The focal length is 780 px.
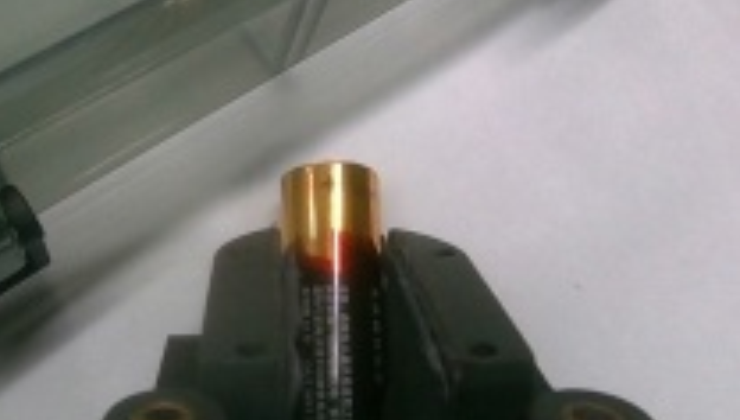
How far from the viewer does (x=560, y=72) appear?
140 mm

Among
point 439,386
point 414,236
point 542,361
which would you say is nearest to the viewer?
point 439,386

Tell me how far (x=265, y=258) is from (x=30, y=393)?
38 millimetres

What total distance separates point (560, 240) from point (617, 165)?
1.8 cm

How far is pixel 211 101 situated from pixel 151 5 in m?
0.038

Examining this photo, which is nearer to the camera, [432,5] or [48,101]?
[48,101]

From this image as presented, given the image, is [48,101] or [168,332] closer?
[48,101]

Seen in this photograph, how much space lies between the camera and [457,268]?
0.092 m

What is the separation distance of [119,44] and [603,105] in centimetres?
9.1

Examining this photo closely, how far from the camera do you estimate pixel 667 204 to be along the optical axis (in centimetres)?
13.8

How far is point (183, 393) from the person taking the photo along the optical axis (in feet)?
0.237

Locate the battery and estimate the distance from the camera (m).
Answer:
(332, 339), 0.092 m

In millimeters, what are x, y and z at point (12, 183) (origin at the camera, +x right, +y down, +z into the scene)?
(-41, -3, 83)

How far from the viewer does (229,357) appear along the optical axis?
0.242 ft

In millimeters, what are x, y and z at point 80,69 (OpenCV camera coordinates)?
(-29, -14, 75)

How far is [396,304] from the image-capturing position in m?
0.090

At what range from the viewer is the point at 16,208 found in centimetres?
7.6

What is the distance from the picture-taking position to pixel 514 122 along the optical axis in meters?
0.134
